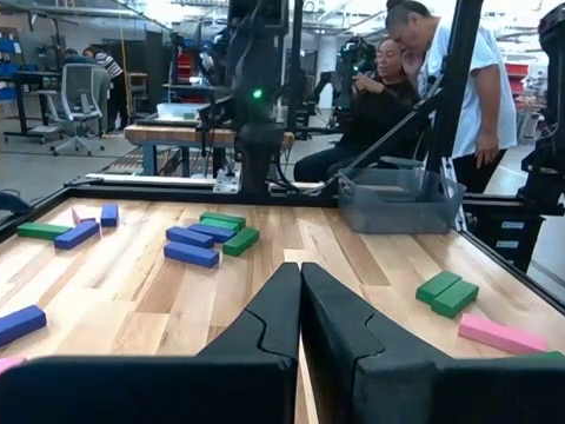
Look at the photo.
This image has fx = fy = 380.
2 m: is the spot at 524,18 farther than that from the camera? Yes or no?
Yes.
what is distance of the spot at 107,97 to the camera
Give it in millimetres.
Roughly 4714 mm.
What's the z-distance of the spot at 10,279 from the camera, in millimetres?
Roughly 440 mm.
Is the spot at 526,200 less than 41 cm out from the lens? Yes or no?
No.
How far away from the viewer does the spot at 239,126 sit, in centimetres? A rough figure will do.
Roughly 72 cm.
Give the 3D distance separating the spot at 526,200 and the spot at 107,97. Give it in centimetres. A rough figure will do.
Roughly 496 cm.
